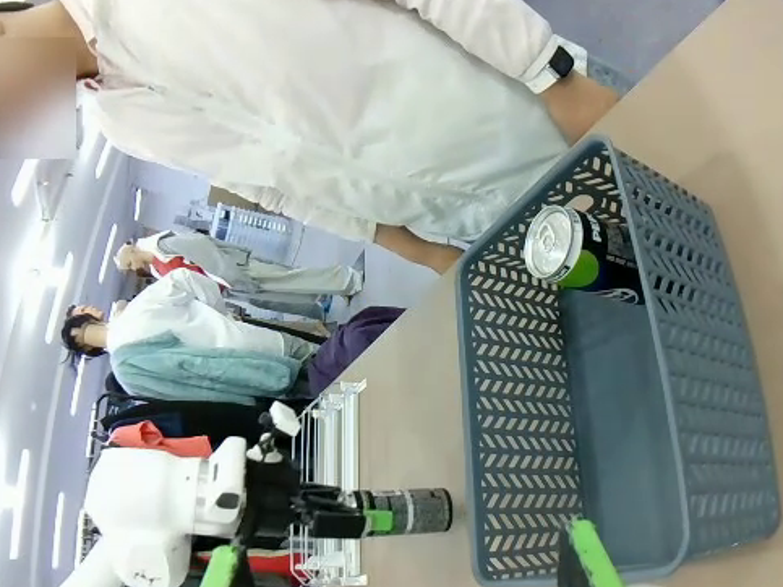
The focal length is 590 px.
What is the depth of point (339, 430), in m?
1.17
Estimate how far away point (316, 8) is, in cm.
56.4
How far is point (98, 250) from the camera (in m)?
4.92
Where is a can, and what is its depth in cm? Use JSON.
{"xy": [574, 250], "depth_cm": 43.5}
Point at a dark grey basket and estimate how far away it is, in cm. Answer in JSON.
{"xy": [615, 414], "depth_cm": 50.8}
